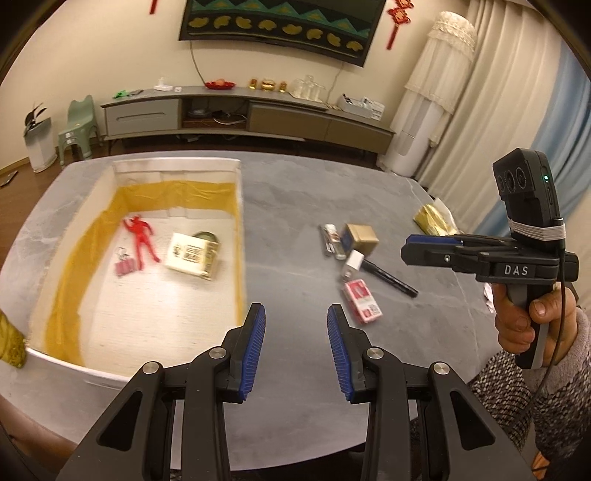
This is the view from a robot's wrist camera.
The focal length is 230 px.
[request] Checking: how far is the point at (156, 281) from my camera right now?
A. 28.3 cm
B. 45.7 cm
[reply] A
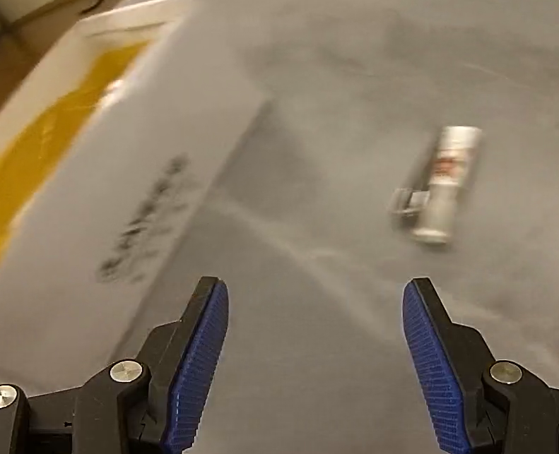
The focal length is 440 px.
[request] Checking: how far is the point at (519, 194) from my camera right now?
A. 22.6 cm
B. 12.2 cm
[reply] A
